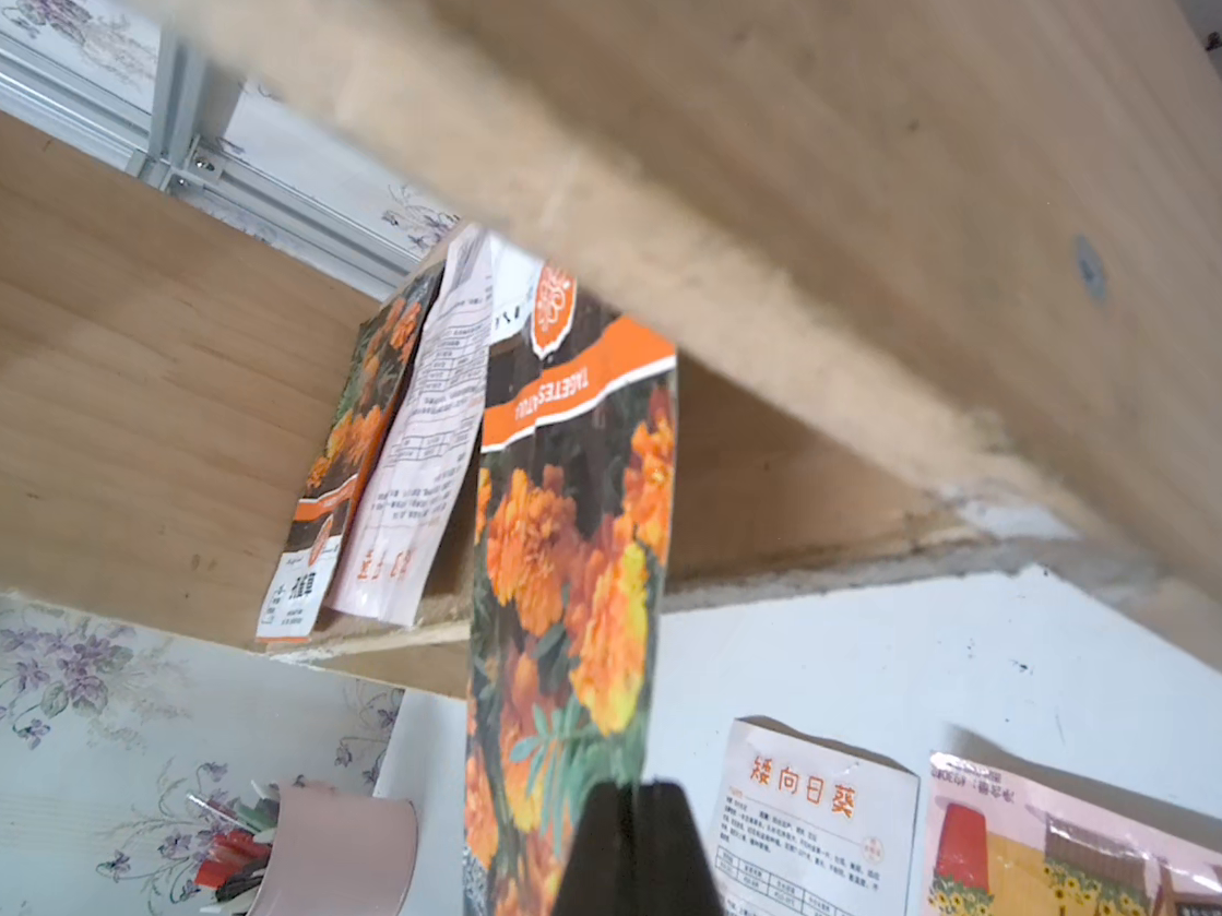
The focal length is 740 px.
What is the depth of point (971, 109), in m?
0.090
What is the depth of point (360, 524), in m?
0.301
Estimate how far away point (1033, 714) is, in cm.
28.0
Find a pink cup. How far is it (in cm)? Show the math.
Position in the image: (341, 868)
Opposite edges: (272, 854), (409, 879)
Size in the image = √((409 - 272)² + (879 - 854)²) = 139 px
Physical size ≈ 11.1 cm
Depth = focal length × physical size / size in the image = 740 × 11.1 / 139 = 59.1 cm
